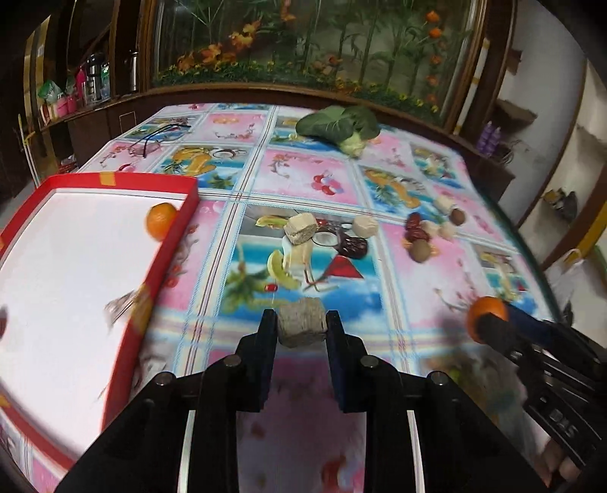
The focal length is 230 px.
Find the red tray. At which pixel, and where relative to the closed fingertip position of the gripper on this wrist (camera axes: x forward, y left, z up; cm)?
[167, 243], offset (2.0, 9.7, 4.5)

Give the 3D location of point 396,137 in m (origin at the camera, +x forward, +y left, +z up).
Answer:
(0.432, -0.208, 0.260)

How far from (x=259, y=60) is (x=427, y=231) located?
4.007 ft

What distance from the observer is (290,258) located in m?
0.190

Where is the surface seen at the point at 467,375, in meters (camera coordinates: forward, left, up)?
(0.137, -0.135, -0.097)

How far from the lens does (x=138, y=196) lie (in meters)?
0.200

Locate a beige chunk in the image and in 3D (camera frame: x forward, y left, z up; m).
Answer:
[302, 327], at (0.106, -0.001, -0.033)

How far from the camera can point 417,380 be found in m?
0.068

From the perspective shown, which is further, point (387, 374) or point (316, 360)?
point (316, 360)

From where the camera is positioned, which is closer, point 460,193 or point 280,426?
point 280,426

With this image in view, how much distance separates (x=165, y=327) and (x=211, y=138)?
0.323 m

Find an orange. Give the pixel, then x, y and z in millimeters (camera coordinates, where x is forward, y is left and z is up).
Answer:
[161,221], at (158, 109, 28)

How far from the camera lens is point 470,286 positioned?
8.06 inches

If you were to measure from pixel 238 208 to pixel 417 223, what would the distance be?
193 millimetres

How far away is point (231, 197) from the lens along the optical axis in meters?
0.232

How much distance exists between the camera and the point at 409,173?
1.206 ft

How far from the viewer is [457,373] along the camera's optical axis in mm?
137

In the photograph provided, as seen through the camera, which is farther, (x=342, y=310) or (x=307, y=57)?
(x=307, y=57)

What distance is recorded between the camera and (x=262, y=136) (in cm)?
36.2
